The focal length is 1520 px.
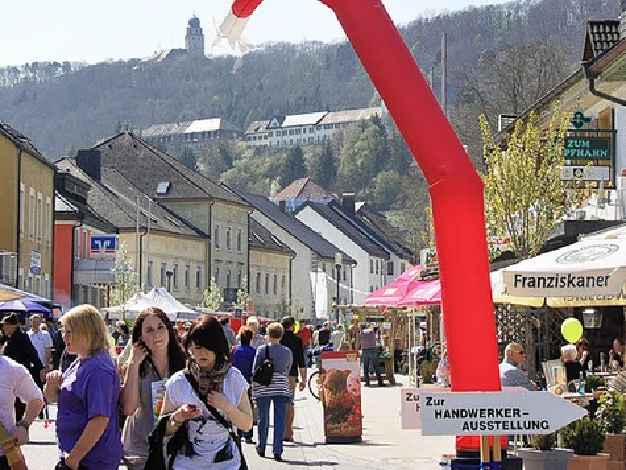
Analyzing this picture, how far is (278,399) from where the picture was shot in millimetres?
19448

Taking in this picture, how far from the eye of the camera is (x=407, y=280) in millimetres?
39479

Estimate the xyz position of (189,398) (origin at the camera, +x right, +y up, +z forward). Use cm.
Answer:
(-65, -85, 798)

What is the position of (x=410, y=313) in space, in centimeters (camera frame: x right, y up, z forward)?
(301, -242, 4709)

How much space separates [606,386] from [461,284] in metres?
8.77

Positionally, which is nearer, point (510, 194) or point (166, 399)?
point (166, 399)

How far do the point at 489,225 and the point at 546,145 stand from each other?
192cm

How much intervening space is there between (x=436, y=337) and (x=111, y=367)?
1587 inches

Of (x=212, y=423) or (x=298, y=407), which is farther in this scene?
(x=298, y=407)

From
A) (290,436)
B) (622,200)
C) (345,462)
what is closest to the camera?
(345,462)

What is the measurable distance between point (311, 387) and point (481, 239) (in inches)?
1167

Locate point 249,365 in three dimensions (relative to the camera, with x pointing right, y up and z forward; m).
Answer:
(-0.85, -1.74, 20.42)

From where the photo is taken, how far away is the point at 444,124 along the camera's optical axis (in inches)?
378

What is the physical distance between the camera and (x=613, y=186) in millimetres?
29574

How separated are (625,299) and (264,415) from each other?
4.82m

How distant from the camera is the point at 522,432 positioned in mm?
8453

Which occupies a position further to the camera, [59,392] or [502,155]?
[502,155]

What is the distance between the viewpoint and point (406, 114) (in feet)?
31.2

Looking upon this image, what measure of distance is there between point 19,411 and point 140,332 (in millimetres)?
8274

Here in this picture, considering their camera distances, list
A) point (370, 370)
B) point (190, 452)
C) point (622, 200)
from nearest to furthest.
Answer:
point (190, 452), point (622, 200), point (370, 370)

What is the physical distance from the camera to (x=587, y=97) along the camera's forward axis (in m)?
31.9

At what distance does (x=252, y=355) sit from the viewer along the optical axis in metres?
20.6

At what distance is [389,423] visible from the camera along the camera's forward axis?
2581 centimetres
